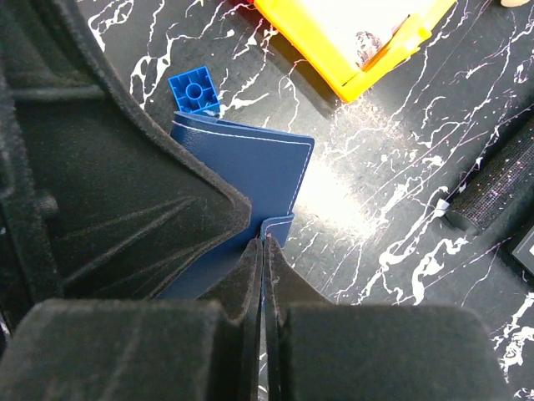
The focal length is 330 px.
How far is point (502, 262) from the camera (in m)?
0.344
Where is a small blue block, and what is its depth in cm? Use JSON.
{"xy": [193, 88], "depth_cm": 26.5}
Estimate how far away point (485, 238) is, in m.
0.340
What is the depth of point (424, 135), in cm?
32.7
